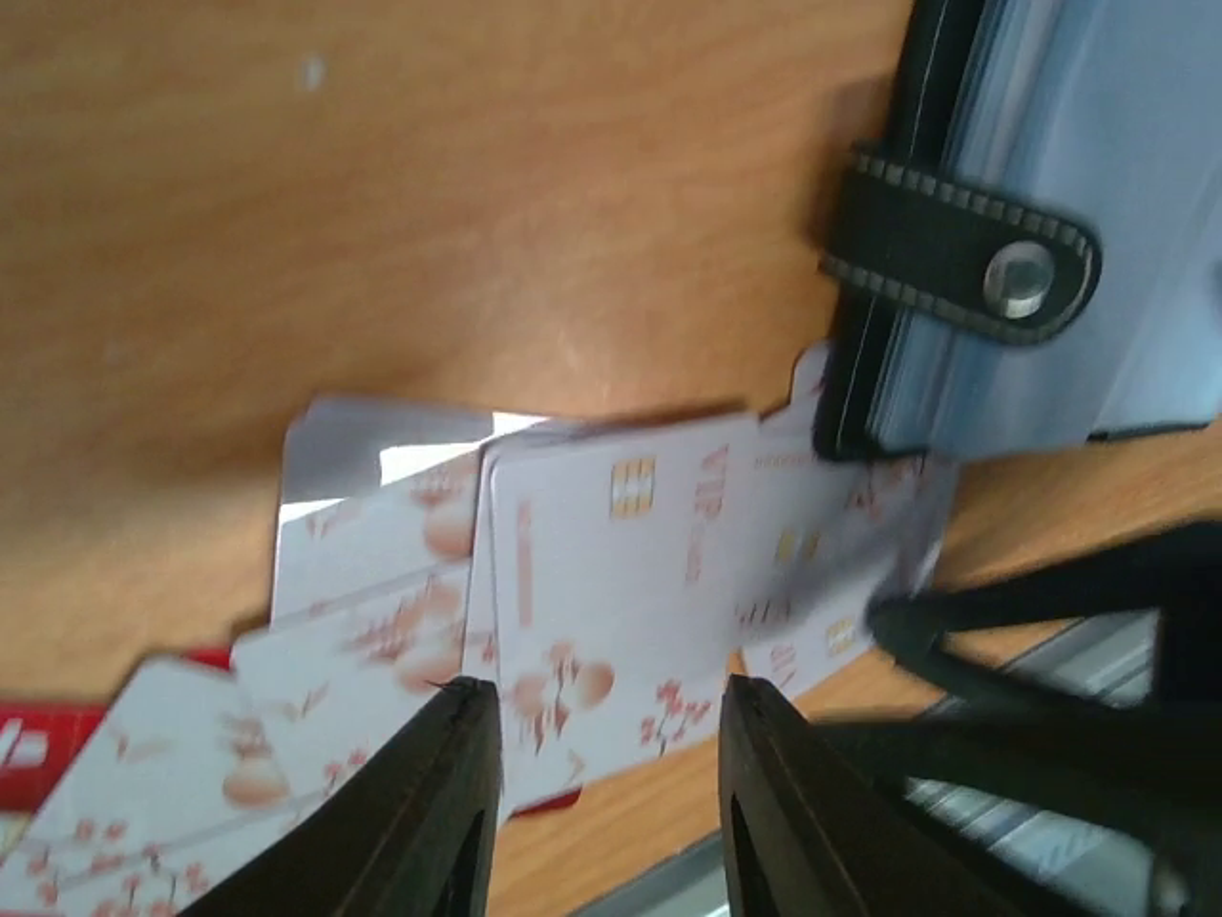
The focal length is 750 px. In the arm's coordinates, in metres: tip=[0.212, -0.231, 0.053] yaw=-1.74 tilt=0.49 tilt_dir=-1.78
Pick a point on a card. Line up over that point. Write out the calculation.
Card: pixel (333, 682)
Going straight down, the gripper lands at: (491, 540)
Error right in the image ≈ -0.030 m
Error up in the image ≈ -0.022 m
Image right, in the arm's axes = (cos(yaw), sin(yaw)) = (cos(-1.74), sin(-1.74)) = (-0.168, -0.986)
Image up, in the arm's axes = (-sin(yaw), cos(yaw)) = (0.986, -0.168)
Move = error right · image right + error up · image up = -0.030 · (-0.168, -0.986) + (-0.022) · (0.986, -0.168) = (-0.017, 0.033) m
Goal = tip + move = (0.212, -0.231) + (-0.017, 0.033) = (0.195, -0.198) m
Length of the move = √((-0.017)² + 0.033²) = 0.037 m
Lined up already (within 0.02 m)? 0.037 ≥ 0.02, so no
